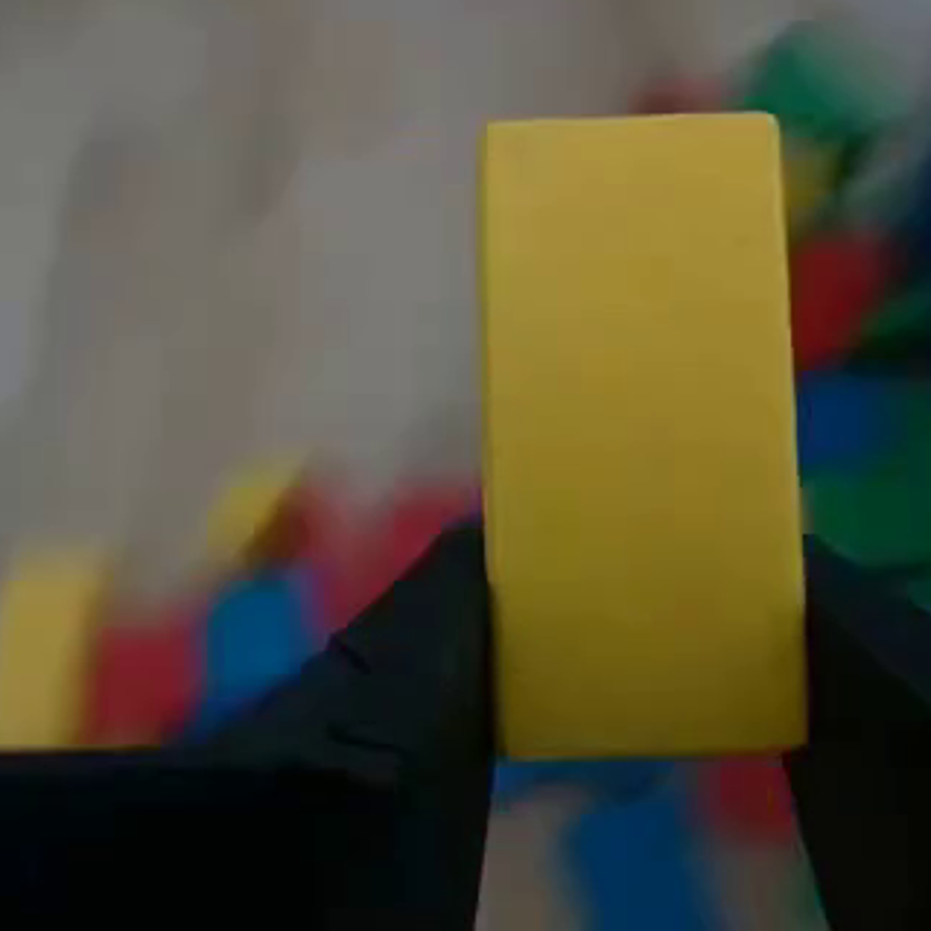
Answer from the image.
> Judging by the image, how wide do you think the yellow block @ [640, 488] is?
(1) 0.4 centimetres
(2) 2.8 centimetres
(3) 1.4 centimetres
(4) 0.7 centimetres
(2) 2.8 centimetres
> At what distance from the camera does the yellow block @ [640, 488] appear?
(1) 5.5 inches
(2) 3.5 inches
(2) 3.5 inches
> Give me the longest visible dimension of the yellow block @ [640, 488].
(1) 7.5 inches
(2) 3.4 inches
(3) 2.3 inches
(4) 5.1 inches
(3) 2.3 inches
